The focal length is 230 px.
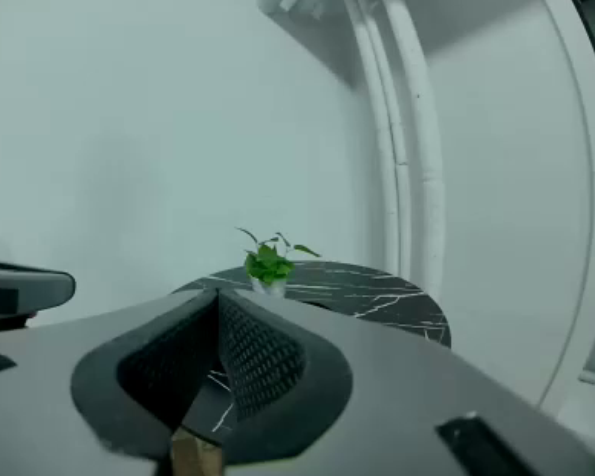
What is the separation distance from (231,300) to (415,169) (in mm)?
958

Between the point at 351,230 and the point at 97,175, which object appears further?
the point at 351,230

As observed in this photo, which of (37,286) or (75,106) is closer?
(37,286)

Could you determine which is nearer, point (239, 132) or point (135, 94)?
point (135, 94)

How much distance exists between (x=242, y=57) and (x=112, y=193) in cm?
83.5

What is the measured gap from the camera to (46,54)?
35.3cm

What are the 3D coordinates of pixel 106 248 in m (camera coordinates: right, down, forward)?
(-0.693, 0.079, 0.681)

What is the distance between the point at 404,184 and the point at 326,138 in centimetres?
44.9

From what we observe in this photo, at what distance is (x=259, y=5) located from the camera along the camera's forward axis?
0.800m

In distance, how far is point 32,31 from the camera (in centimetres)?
27.2

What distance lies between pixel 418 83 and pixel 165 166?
1.004 metres

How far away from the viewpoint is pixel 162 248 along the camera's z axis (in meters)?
0.802

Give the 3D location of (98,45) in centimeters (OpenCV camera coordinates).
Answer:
(-74.7, -74.7, 47.2)

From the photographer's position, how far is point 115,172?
644 mm

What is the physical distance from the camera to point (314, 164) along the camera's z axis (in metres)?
1.116

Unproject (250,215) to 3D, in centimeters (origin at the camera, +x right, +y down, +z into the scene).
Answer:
(-19.9, -9.5, 97.9)

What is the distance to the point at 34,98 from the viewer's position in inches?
15.17

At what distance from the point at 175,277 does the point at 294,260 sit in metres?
0.509

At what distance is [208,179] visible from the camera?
0.852m

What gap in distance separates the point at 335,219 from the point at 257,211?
0.439 meters

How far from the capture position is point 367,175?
128.2 centimetres

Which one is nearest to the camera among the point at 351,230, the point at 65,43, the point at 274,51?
the point at 65,43

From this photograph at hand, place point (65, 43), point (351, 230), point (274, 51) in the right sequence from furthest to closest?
point (351, 230) → point (274, 51) → point (65, 43)
